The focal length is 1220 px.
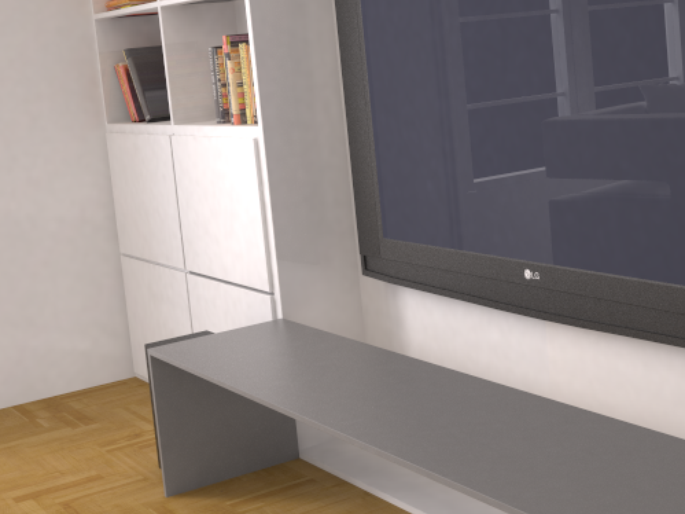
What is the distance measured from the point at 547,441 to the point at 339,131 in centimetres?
161

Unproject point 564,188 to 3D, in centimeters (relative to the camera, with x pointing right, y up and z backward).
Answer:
(51, 16, -280)

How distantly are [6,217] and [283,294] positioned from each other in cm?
144

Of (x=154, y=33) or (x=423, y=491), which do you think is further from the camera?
(x=154, y=33)

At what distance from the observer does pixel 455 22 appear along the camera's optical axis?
3.04 meters

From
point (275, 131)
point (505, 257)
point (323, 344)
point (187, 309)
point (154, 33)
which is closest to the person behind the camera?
point (505, 257)

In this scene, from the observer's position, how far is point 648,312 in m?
2.65

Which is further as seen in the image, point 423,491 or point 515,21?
point 423,491

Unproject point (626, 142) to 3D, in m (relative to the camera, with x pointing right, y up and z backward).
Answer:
(0.61, 0.25, -2.60)

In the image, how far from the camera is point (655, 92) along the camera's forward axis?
2.50 meters

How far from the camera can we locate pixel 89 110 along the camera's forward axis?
474cm

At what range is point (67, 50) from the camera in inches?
184

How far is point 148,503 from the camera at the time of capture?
11.6ft

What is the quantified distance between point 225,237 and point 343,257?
0.41m

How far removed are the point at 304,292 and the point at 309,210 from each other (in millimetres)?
249

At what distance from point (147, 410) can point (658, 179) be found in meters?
2.47

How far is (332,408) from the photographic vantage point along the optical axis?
275 cm

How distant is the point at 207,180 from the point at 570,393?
1.50 m

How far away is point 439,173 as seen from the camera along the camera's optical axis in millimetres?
3220

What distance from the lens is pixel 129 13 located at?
442 centimetres

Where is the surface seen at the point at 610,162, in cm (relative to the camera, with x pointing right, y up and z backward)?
(59, 21, -265)

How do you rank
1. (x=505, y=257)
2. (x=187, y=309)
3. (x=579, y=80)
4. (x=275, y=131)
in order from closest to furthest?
(x=579, y=80)
(x=505, y=257)
(x=275, y=131)
(x=187, y=309)
